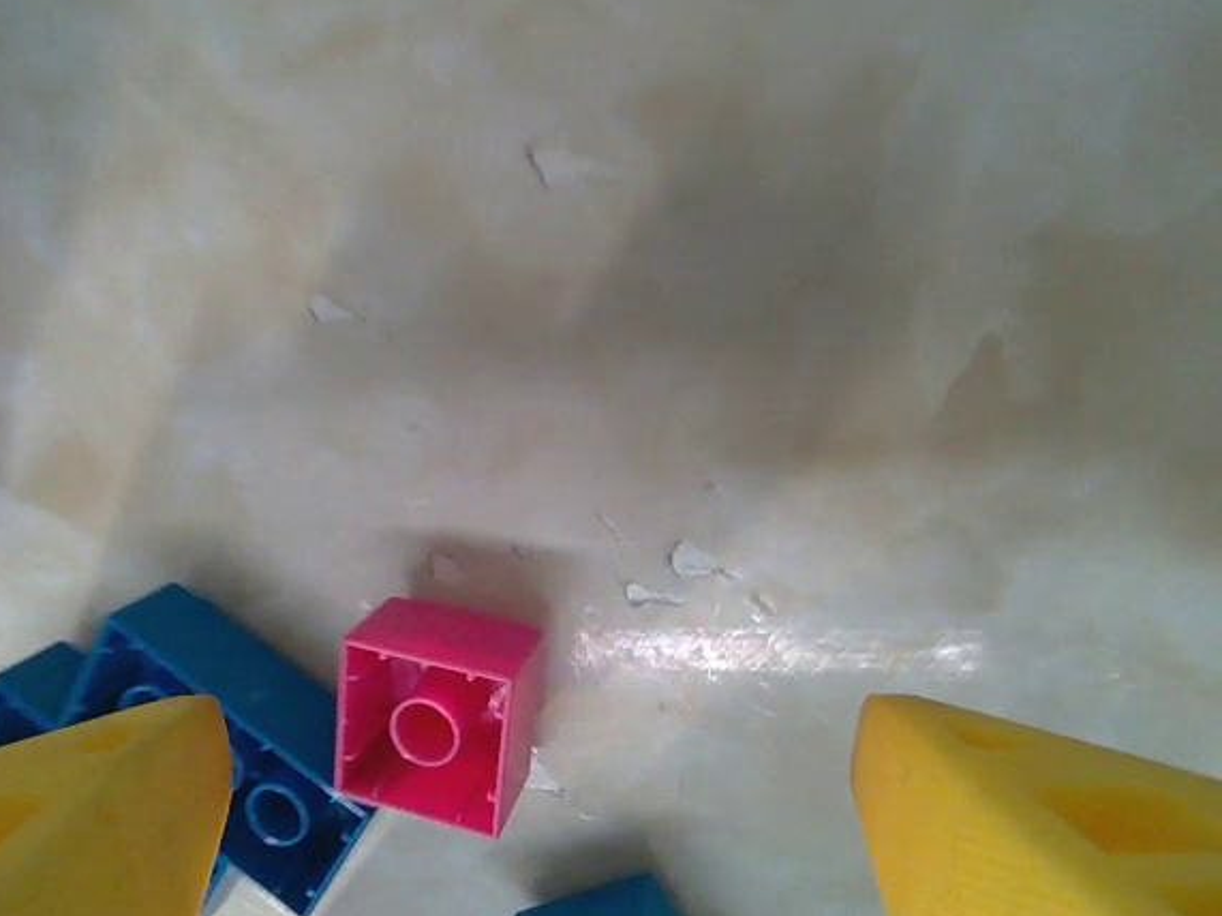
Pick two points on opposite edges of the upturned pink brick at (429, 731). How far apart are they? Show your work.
True size ≈ 3.7 cm
Edge pixels: (409, 812), (461, 607)
Size in the image = sqrt((461 - 409)^2 + (812 - 607)^2) = 211 px
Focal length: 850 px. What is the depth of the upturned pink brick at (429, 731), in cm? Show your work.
Distance = focal length * true size / size in the image = 850 * 3.7 / 211 = 14.9 cm
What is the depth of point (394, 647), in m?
0.142
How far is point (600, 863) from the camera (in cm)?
16.6
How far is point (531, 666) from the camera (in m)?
0.150
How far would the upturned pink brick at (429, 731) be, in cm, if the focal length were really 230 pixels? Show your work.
Distance = focal length * true size / size in the image = 230 * 3.7 / 211 = 4.0 cm
